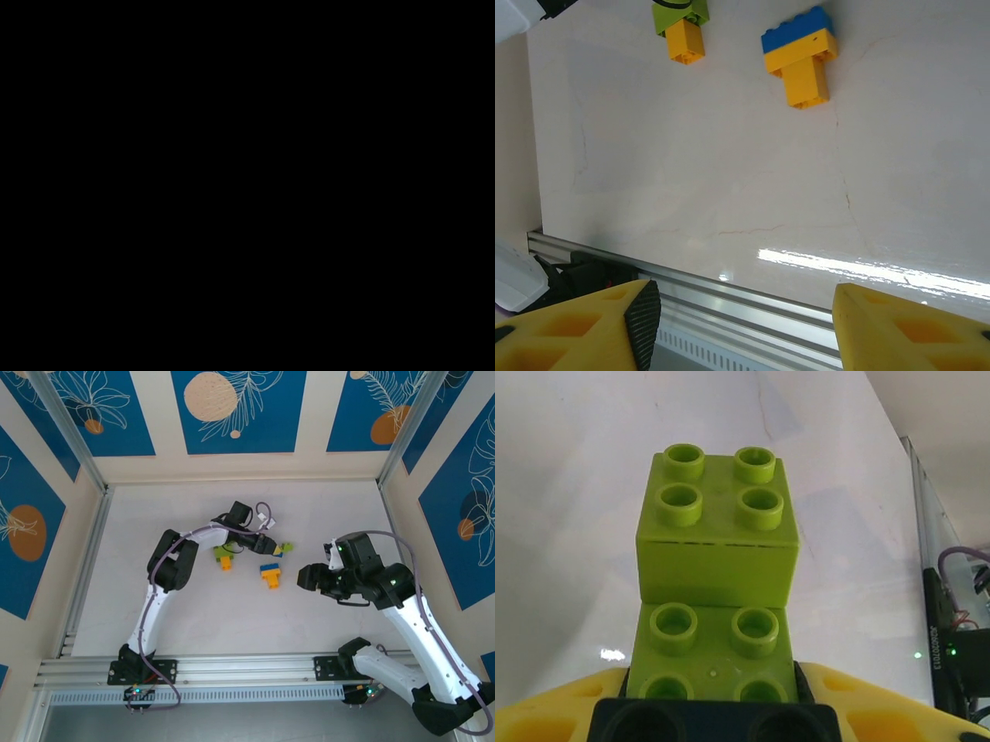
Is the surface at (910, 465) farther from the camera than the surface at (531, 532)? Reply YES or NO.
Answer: YES
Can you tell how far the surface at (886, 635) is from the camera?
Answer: 33.7 centimetres
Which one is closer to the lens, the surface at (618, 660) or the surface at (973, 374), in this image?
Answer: the surface at (618, 660)
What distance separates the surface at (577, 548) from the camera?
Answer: 12.3 centimetres
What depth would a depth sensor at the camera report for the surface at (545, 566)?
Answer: 11.3 centimetres
